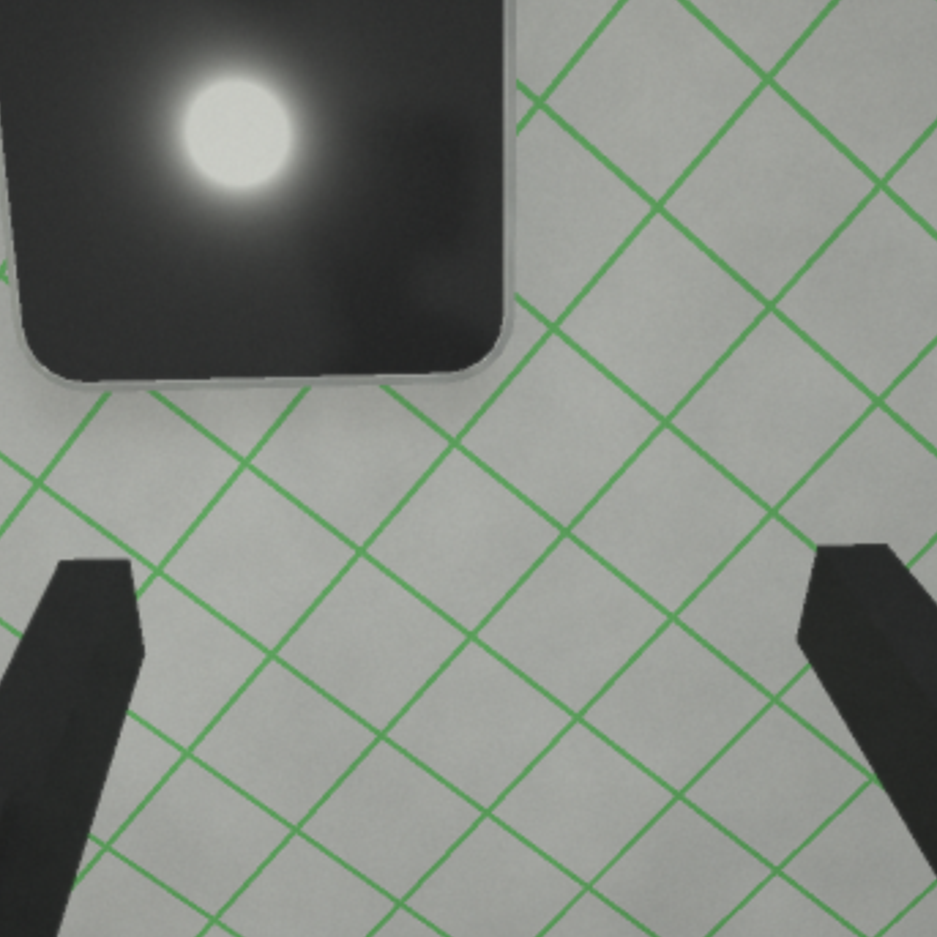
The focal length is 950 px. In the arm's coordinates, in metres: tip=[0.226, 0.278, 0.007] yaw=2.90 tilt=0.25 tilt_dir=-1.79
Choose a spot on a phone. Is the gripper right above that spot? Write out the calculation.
Phone: at (249, 61)
Spot straight below the gripper: (442, 464)
Offset right in the picture ≈ -0.028 m
Offset up in the picture ≈ 0.064 m
Picture right, in the arm's axes = (cos(yaw), sin(yaw)) = (cos(2.90), sin(2.90)) = (-0.971, 0.239)
Picture up, in the arm's axes = (-sin(yaw), cos(yaw)) = (-0.239, -0.971)
Move = offset right × picture right + offset up × picture up = -0.028 × (-0.971, 0.239) + 0.064 × (-0.239, -0.971) = (0.012, -0.069) m
Goal = tip + move = (0.226, 0.278) + (0.012, -0.069) = (0.238, 0.209) m
Length of the move = √(0.012² + (-0.069)²) = 0.070 m
Lined up (within 0.02 m)? 0.070 ≥ 0.02, so no
